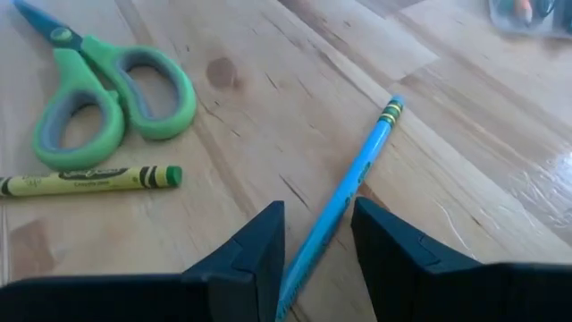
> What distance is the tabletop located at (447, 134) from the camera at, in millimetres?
About 106 millimetres.
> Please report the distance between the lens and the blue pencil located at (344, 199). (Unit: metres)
About 0.091 metres.
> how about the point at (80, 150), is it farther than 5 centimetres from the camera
Yep.
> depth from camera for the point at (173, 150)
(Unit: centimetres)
About 10.2 centimetres.
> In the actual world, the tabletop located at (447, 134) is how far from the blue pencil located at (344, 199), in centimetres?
About 4.8 centimetres.
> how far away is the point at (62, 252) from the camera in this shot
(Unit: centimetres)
About 8.4 centimetres.
